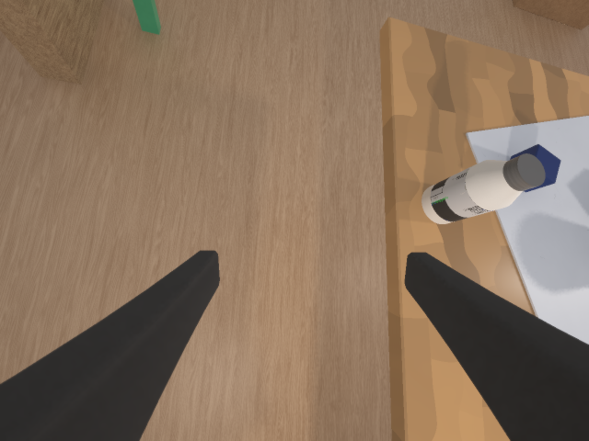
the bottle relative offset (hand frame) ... 6.5 inches right, then 0.5 inches up, then 6.1 inches forward
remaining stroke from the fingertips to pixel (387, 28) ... 13.5 inches
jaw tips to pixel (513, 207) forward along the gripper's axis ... 10.1 inches
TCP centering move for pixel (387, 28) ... 4.7 inches right, then 8.3 inches up
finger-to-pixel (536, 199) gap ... 16.4 inches
